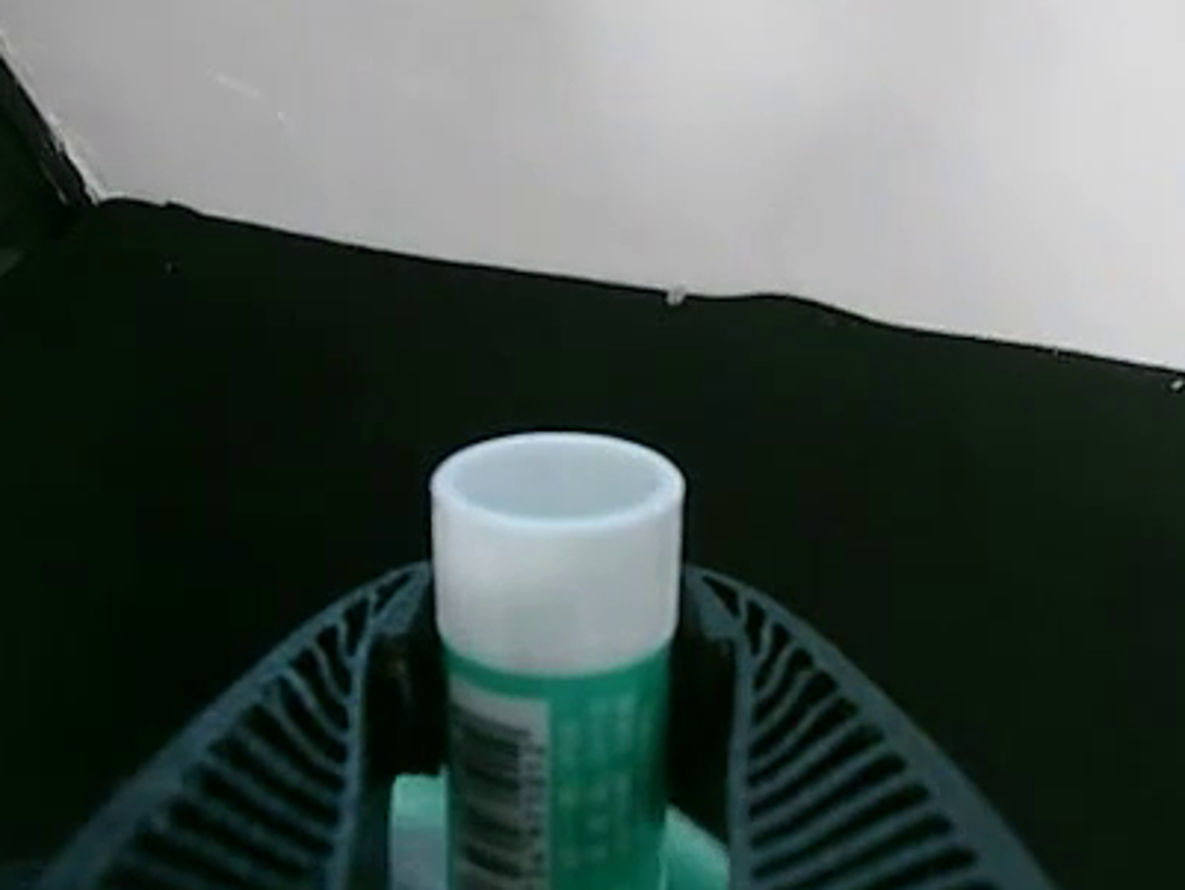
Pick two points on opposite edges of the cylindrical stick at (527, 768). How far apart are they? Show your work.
Real size ≈ 2.0 cm
Endpoints: (444, 768), (663, 768)
Size in the image = 663 - 444 = 219 px
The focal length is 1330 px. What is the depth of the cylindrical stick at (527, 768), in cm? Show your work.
Depth = focal length * real size / size in the image = 1330 * 2.0 / 219 = 12.1 cm
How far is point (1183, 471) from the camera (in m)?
0.398
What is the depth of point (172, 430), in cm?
50.9
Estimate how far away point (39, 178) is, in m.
0.632
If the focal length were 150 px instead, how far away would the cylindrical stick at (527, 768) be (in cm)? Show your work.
Depth = focal length * real size / size in the image = 150 * 2.0 / 219 = 1.4 cm
